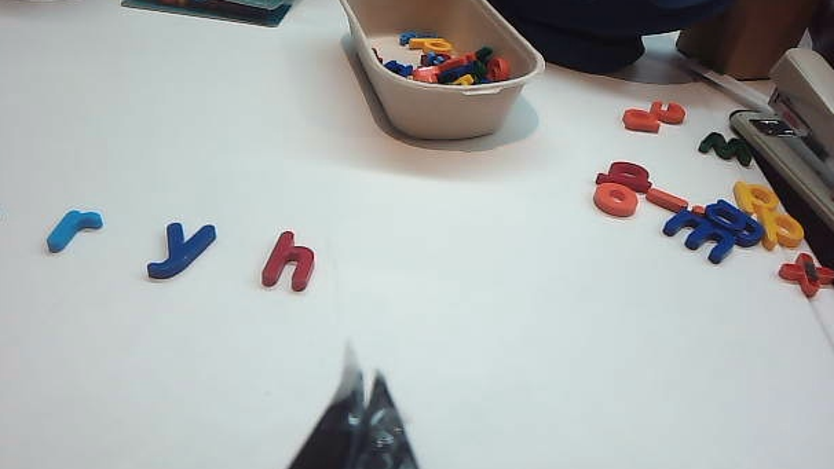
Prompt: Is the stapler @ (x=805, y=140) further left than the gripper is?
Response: No

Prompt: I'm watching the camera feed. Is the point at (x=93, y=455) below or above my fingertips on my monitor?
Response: Below

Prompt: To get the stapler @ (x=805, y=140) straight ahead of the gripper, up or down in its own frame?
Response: Down

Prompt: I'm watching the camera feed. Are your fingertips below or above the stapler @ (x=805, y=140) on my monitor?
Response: Below

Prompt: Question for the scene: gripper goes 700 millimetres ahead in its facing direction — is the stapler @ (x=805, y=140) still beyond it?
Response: No

